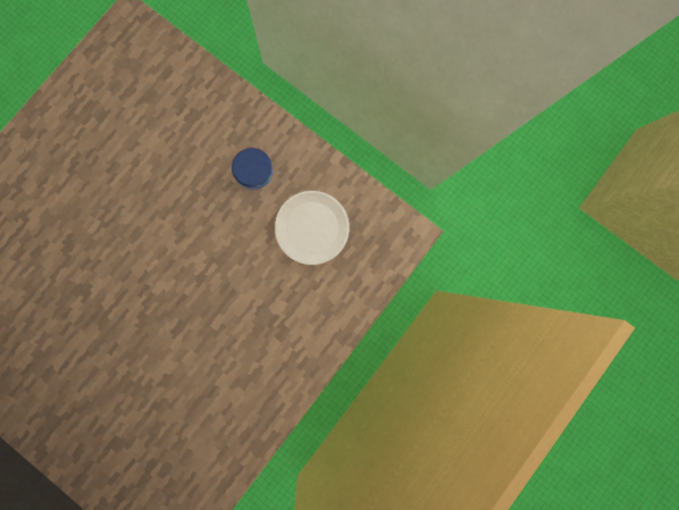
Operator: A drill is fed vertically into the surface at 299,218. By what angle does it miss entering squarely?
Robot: roughly 0 deg
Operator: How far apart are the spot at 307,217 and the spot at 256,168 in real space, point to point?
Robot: roughly 149 millimetres
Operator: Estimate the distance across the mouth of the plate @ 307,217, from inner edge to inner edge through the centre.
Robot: roughly 148 millimetres
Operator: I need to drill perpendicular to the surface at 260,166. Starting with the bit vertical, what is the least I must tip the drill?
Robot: roughly 0 deg
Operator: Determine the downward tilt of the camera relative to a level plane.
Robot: roughly 86 deg
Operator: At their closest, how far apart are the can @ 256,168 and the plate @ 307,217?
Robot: roughly 59 millimetres
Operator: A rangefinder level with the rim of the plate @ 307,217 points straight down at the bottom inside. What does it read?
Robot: roughly 15 millimetres
